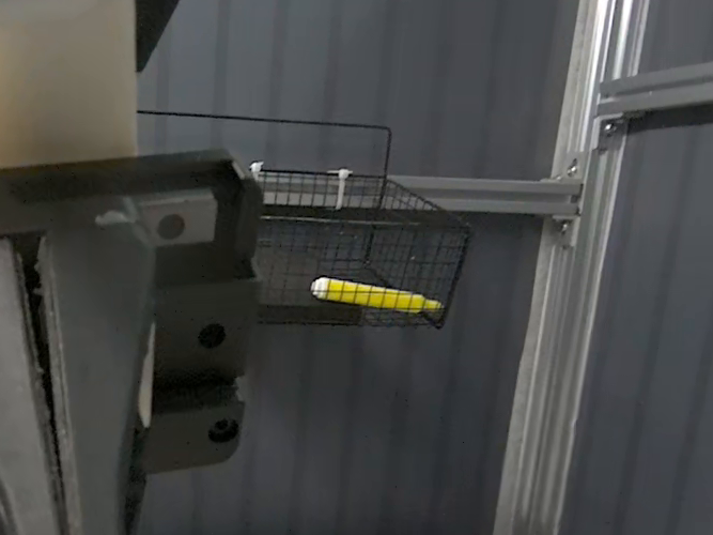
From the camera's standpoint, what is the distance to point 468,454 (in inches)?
35.96

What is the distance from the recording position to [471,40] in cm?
85.0

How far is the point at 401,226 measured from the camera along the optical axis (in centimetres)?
79.2

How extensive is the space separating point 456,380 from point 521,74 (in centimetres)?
30.6

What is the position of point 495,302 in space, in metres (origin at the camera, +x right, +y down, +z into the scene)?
(0.141, 0.042, 0.908)

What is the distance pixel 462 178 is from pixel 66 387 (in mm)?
763

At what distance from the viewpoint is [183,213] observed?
0.153 metres

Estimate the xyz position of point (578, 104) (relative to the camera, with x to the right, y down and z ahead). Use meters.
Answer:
(0.209, -0.149, 0.905)

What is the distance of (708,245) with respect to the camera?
80.7 centimetres

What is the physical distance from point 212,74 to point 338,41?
5.18 inches

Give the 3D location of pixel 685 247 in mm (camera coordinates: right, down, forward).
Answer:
(286, -7, 825)

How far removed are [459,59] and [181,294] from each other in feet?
2.376

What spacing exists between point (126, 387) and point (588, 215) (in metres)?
0.838

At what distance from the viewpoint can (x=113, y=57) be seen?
0.478 ft

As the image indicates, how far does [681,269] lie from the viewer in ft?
2.719

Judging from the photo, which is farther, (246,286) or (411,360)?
(411,360)

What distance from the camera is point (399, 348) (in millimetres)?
858

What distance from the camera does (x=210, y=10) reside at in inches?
28.31

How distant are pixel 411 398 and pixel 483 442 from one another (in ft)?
0.365
